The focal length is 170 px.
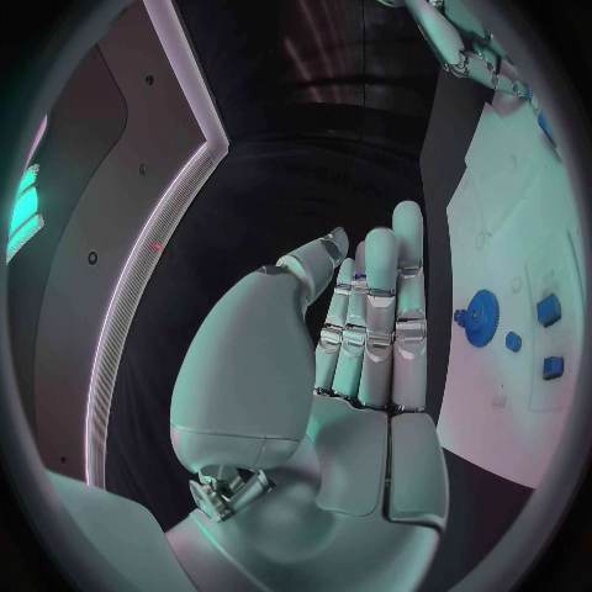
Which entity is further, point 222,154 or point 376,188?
point 222,154

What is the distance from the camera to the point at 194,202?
144.5 centimetres

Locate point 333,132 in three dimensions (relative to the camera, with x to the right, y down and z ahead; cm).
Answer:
(27.4, -100.5, 102.2)

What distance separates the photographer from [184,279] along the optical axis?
1044mm

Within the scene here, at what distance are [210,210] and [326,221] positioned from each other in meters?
1.054

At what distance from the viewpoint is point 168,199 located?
1.322m

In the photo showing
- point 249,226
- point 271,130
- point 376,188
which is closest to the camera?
point 376,188

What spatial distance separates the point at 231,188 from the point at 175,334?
1019mm

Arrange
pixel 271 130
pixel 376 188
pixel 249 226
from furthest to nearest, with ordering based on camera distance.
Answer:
pixel 271 130
pixel 249 226
pixel 376 188

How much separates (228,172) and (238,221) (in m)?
0.758

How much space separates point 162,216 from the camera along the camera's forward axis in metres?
1.295

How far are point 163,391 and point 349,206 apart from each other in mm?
1408

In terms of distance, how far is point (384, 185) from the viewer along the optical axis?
70.5 centimetres

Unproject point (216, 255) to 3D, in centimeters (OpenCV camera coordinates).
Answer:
(-52.4, -20.8, 98.3)

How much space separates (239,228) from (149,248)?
112.1 centimetres

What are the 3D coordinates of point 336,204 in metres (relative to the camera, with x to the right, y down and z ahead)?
(0.189, -0.366, 0.764)

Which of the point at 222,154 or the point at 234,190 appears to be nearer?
the point at 234,190

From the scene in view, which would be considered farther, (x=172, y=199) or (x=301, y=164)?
(x=172, y=199)

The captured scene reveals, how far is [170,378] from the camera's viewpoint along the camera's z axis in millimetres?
819

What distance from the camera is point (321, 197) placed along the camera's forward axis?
0.813 m

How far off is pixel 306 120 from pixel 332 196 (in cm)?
78.6

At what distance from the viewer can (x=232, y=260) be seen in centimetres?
90.8

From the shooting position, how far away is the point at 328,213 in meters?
0.761
